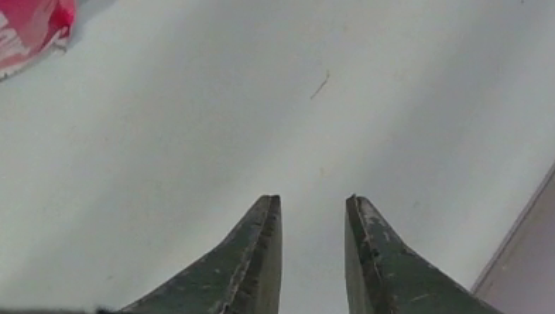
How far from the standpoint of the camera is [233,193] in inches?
18.69

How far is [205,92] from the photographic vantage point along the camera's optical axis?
46.0 centimetres

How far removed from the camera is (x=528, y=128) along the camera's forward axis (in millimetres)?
593

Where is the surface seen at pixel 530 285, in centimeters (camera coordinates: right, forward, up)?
(25.2, 59.3, -12.7)

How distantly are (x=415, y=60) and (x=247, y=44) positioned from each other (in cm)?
15.9

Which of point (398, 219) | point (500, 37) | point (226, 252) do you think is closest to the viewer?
point (226, 252)

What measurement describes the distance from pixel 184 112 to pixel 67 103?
0.08 m

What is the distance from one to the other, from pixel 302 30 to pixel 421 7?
12.1 cm

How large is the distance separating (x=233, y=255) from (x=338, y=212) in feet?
1.34

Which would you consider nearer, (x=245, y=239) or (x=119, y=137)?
(x=245, y=239)

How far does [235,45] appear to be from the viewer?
0.47 m

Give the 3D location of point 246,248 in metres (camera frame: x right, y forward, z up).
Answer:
(-0.005, 0.106, -0.016)

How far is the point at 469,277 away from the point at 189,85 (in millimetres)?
322

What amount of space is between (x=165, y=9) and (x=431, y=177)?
0.28m

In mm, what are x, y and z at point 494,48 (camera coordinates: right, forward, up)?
(210, 570, 104)

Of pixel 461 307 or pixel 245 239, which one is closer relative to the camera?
pixel 461 307

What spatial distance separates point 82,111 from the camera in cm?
42.7

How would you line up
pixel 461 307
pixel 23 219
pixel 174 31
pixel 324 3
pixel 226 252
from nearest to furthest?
pixel 461 307 → pixel 226 252 → pixel 23 219 → pixel 174 31 → pixel 324 3

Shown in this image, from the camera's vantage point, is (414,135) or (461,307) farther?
(414,135)

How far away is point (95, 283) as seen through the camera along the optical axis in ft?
1.44

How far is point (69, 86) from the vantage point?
1.386 feet

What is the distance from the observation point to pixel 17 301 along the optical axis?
42.0 centimetres

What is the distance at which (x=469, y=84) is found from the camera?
1.835 ft
